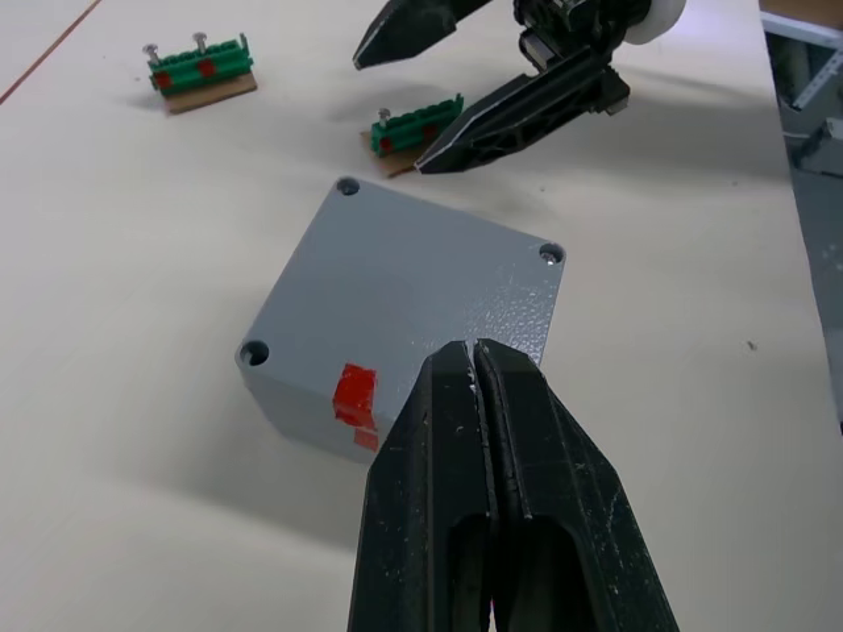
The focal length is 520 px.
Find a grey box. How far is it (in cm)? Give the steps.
Location: (393, 275)
Edge pixels: (354, 459), (438, 206)
Size in the image = sqrt((438 - 354)^2 + (459 - 206)^2) = 267 px
Real size ≈ 8.3 cm
Depth = focal length * real size / size in the image = 520 * 8.3 / 267 = 16.2 cm
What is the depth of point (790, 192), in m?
0.279
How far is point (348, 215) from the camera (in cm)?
15.6
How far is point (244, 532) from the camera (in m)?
0.164
